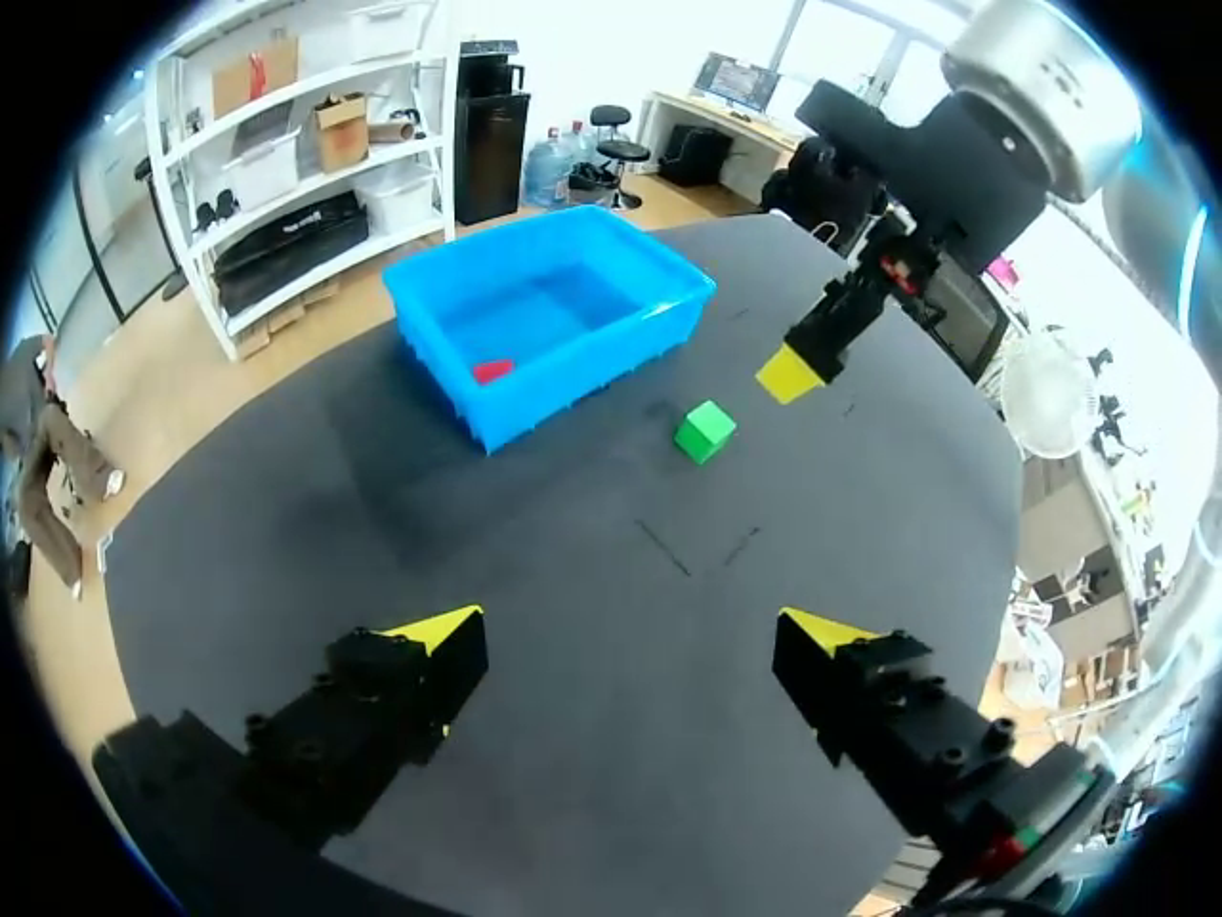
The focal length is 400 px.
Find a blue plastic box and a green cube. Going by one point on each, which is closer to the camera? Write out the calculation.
Blue plastic box: pixel (569, 295), depth ≈ 36.3 cm
Green cube: pixel (707, 428), depth ≈ 28.2 cm
Compare the depths: 28.2 < 36.3
Closer: green cube
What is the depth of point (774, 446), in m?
0.328
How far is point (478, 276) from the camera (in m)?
0.312
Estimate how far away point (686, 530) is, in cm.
27.2
